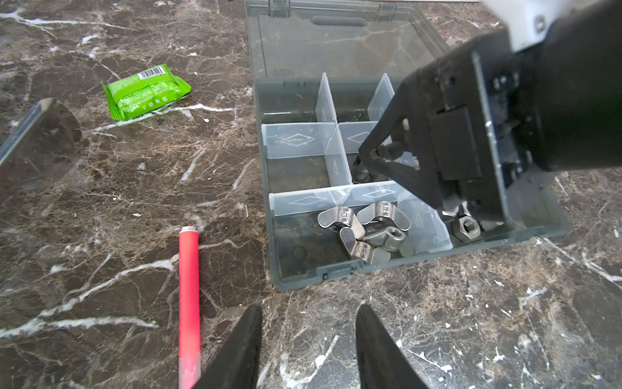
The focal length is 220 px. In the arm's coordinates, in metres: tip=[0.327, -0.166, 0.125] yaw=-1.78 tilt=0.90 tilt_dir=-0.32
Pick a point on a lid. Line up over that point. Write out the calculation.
Lid: pixel (336, 44)
Going straight down, the gripper lands at: (289, 309)
Offset right in the picture ≈ 0.064 m
Offset up in the picture ≈ 0.349 m
Picture right, in the arm's axes = (cos(yaw), sin(yaw)) = (cos(-1.78), sin(-1.78)) = (-0.208, -0.978)
Picture up, in the arm's axes = (-sin(yaw), cos(yaw)) = (0.978, -0.208)
Move = offset right × picture right + offset up × picture up = 0.064 × (-0.208, -0.978) + 0.349 × (0.978, -0.208) = (0.328, -0.135) m
Target = tip + move = (0.327, -0.166) + (0.328, -0.135) = (0.655, -0.301) m
Distance to move = √(0.328² + (-0.135)²) = 0.355 m
Lined up before moving (within 0.02 m)? 0.355 ≥ 0.02, so no
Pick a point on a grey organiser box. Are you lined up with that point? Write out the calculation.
Grey organiser box: pixel (336, 272)
Going straight down, the gripper lands at: (289, 309)
Offset right in the picture ≈ 0.032 m
Offset up in the picture ≈ 0.025 m
Picture right, in the arm's axes = (cos(yaw), sin(yaw)) = (cos(-1.78), sin(-1.78)) = (-0.208, -0.978)
Picture up, in the arm's axes = (-sin(yaw), cos(yaw)) = (0.978, -0.208)
Move = offset right × picture right + offset up × picture up = 0.032 × (-0.208, -0.978) + 0.025 × (0.978, -0.208) = (0.018, -0.036) m
Target = tip + move = (0.327, -0.166) + (0.018, -0.036) = (0.345, -0.202) m
Distance to move = √(0.018² + (-0.036)²) = 0.040 m
Lined up (within 0.02 m)? 0.040 ≥ 0.02, so no
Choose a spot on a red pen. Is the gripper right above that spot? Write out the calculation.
Red pen: pixel (189, 303)
Going straight down, the gripper lands at: (289, 309)
Offset right in the picture ≈ -0.084 m
Offset up in the picture ≈ 0.006 m
Picture right, in the arm's axes = (cos(yaw), sin(yaw)) = (cos(-1.78), sin(-1.78)) = (-0.208, -0.978)
Picture up, in the arm's axes = (-sin(yaw), cos(yaw)) = (0.978, -0.208)
Move = offset right × picture right + offset up × picture up = -0.084 × (-0.208, -0.978) + 0.006 × (0.978, -0.208) = (0.023, 0.081) m
Target = tip + move = (0.327, -0.166) + (0.023, 0.081) = (0.350, -0.085) m
Distance to move = √(0.023² + 0.081²) = 0.084 m
Lined up (within 0.02 m)? 0.084 ≥ 0.02, so no
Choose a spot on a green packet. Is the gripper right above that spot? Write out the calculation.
Green packet: pixel (144, 91)
Going straight down, the gripper lands at: (289, 309)
Offset right in the picture ≈ -0.167 m
Offset up in the picture ≈ 0.205 m
Picture right, in the arm's axes = (cos(yaw), sin(yaw)) = (cos(-1.78), sin(-1.78)) = (-0.208, -0.978)
Picture up, in the arm's axes = (-sin(yaw), cos(yaw)) = (0.978, -0.208)
Move = offset right × picture right + offset up × picture up = -0.167 × (-0.208, -0.978) + 0.205 × (0.978, -0.208) = (0.235, 0.121) m
Target = tip + move = (0.327, -0.166) + (0.235, 0.121) = (0.562, -0.045) m
Distance to move = √(0.235² + 0.121²) = 0.264 m
Lined up (within 0.02 m)? 0.264 ≥ 0.02, so no
